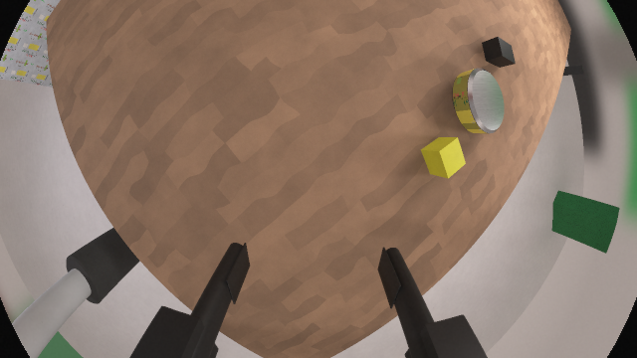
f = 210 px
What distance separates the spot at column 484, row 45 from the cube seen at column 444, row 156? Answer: 228 mm
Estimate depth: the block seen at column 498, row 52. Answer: 189 mm
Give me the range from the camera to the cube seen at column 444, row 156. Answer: 189 mm
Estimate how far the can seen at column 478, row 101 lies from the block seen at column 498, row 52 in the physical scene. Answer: 124 mm
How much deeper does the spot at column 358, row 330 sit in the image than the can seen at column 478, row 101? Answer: 67 mm
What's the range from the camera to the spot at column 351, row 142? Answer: 204 mm
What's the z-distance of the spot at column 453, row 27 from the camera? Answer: 201 mm
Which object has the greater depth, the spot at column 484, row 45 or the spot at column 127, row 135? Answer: the spot at column 484, row 45
